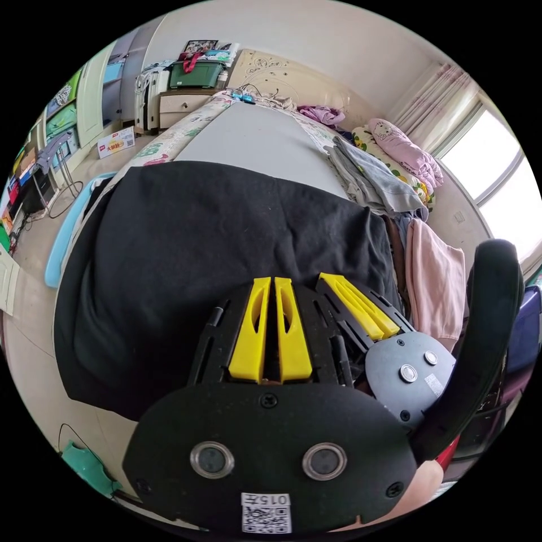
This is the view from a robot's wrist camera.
<question>Say the depth of the spot at pixel (174, 236). [m] A rough figure will do.</question>
<answer>about 0.16 metres</answer>
<question>In this image, which is closer: the spot at pixel (165, 257) or the spot at pixel (345, 173)?</question>
<answer>the spot at pixel (165, 257)</answer>
<question>Hey, which is nearer the camera, the spot at pixel (241, 141) or the spot at pixel (169, 283)?</question>
<answer>the spot at pixel (169, 283)</answer>
<question>Report the depth value at the spot at pixel (263, 184). [m] A rough figure will do.</question>
<answer>about 0.25 metres</answer>
